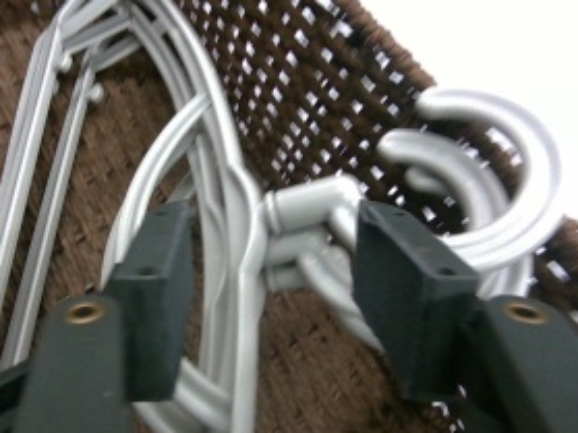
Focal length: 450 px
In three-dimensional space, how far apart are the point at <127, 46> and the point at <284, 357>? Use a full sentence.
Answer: Measured point to point, the point at <127, 46> and the point at <284, 357> are 18.3 centimetres apart.
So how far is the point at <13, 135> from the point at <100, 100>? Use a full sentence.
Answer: The real-world distance between the point at <13, 135> and the point at <100, 100> is approximately 4.9 centimetres.
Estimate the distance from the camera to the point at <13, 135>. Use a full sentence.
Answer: The z-distance from the camera to the point at <13, 135> is 20.6 centimetres.
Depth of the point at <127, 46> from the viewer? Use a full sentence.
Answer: The z-distance from the camera to the point at <127, 46> is 23.6 centimetres.
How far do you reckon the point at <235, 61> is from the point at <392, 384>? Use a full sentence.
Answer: The real-world distance between the point at <235, 61> and the point at <392, 384> is approximately 17.5 centimetres.
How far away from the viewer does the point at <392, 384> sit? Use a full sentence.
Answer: The point at <392, 384> lies at roughly 21.9 centimetres from the camera.
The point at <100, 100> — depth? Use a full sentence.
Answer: From the lens, the point at <100, 100> is about 23.3 centimetres away.
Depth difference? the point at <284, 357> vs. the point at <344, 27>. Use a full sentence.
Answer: The depth gap between the point at <344, 27> and the farther point at <284, 357> is 4.1 centimetres.
